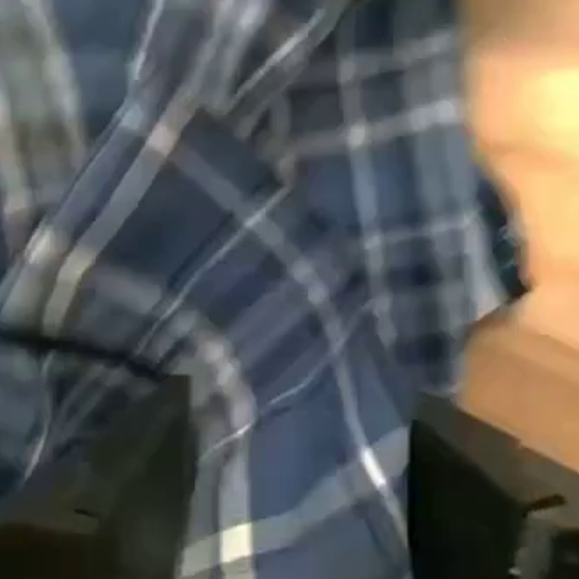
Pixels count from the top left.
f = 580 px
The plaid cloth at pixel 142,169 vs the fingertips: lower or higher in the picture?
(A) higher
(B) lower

(A) higher

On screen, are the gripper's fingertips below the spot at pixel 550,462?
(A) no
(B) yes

(A) no

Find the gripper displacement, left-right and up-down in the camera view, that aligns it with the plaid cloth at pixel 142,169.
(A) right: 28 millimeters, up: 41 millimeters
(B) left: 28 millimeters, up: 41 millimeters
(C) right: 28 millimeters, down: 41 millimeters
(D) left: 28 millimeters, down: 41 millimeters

(B) left: 28 millimeters, up: 41 millimeters

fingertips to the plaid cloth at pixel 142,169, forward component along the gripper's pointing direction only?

18 millimeters.

